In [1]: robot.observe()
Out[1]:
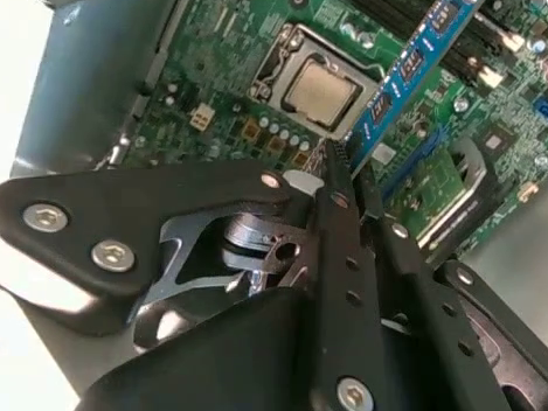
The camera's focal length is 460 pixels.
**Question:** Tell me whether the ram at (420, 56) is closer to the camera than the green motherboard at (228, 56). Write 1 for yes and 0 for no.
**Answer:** 1

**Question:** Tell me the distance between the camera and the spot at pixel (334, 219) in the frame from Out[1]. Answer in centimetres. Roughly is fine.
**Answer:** 11

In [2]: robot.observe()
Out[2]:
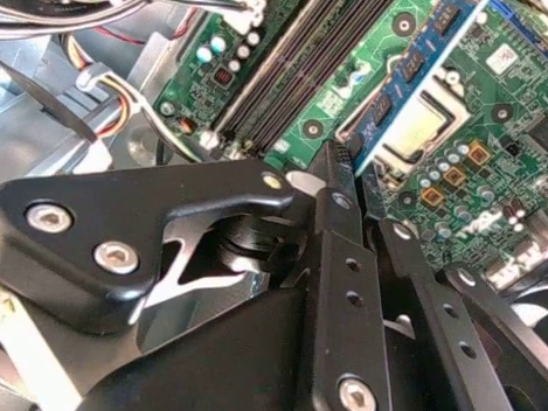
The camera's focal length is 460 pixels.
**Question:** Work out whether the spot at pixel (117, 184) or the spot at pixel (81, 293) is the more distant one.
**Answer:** spot at pixel (117, 184)

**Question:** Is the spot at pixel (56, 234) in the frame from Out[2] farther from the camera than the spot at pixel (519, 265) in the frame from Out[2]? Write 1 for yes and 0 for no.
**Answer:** 0

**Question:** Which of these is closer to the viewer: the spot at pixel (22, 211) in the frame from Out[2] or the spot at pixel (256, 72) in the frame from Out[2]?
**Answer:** spot at pixel (22, 211) in the frame from Out[2]

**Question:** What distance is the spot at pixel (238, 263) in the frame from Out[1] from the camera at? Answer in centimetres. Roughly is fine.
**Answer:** 12

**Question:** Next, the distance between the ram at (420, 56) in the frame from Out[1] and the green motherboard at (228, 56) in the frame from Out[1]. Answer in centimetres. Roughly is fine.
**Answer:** 16

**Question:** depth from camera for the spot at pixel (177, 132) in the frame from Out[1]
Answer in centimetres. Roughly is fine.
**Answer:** 31

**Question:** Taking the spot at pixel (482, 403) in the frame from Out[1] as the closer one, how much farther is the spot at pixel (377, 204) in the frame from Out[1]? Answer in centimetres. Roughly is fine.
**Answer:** 7

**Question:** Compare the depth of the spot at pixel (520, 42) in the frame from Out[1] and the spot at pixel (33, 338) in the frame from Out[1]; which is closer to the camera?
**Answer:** spot at pixel (33, 338) in the frame from Out[1]

